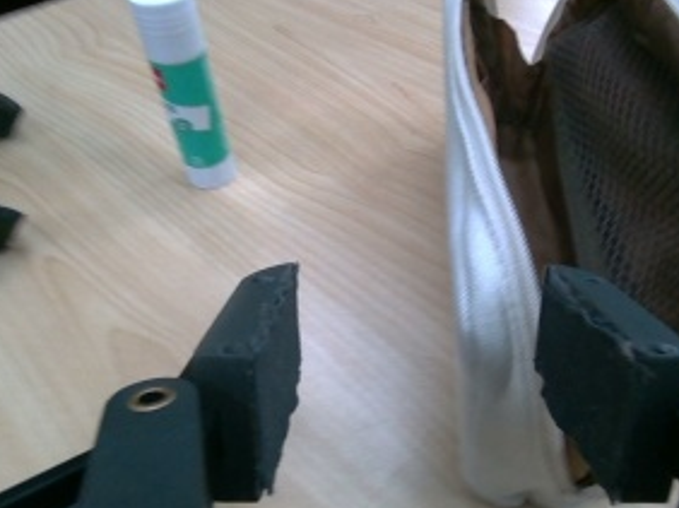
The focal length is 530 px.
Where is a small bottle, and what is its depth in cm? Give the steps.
Location: (210, 157)
Edges: (159, 91), (209, 73)
Span in the image = sqrt((209 - 159)^2 + (91 - 73)^2) = 53 px
Actual span: about 2.4 cm
Depth = focal length * actual span / span in the image = 530 * 2.4 / 53 = 24.0 cm
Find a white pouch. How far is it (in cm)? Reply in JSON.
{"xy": [620, 176], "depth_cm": 18.1}
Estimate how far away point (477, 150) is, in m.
0.110
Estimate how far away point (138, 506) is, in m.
0.052
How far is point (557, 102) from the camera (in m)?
0.225
